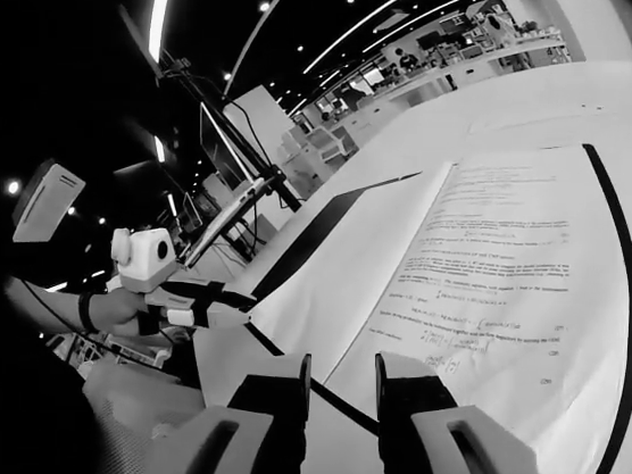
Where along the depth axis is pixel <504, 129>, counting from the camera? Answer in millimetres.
265 mm

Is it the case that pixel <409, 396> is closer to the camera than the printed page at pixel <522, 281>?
yes

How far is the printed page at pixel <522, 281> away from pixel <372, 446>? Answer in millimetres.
137 mm

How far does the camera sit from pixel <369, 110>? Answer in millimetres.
2519 mm

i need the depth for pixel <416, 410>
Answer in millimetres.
57 mm

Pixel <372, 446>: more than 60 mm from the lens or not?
yes

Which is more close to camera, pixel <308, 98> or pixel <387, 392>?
pixel <387, 392>

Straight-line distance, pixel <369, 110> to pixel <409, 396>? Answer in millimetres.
2962 mm

